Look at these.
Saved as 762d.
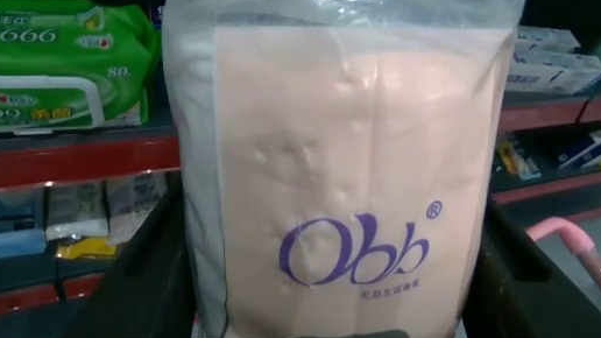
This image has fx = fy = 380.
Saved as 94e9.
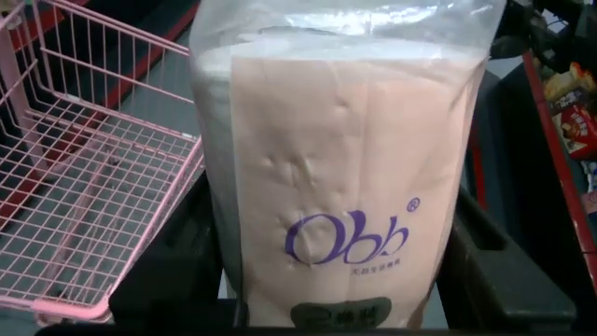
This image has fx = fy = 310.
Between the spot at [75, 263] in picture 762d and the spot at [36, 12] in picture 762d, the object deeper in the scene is the spot at [75, 263] in picture 762d.
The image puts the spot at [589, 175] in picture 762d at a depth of 1192 mm.
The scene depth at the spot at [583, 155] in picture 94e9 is 981 mm.
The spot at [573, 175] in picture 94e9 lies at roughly 972 mm from the camera.
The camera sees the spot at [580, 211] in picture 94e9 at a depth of 906 mm.
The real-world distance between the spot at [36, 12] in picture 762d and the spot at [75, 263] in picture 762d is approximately 515 mm.
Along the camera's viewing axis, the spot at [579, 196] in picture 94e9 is 931 mm out.
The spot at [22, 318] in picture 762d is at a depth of 911 mm.
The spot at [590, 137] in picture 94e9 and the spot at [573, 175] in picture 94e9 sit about 131 mm from each other.
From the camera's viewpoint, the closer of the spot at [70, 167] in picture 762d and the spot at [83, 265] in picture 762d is the spot at [70, 167] in picture 762d.
